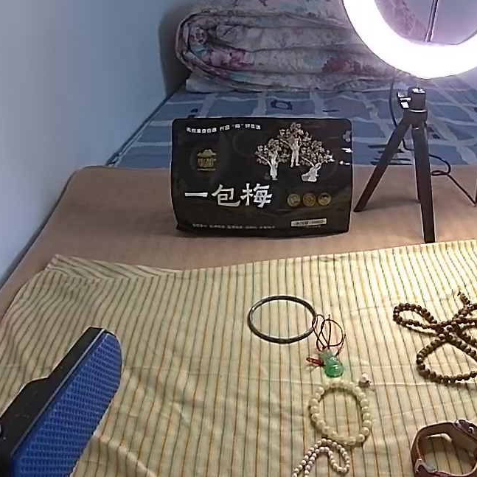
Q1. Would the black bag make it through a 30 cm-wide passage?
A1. yes

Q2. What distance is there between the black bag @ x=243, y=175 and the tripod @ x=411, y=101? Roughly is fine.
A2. approx. 24 cm

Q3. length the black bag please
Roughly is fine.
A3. approx. 23 cm

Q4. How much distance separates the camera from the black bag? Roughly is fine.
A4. approx. 58 cm

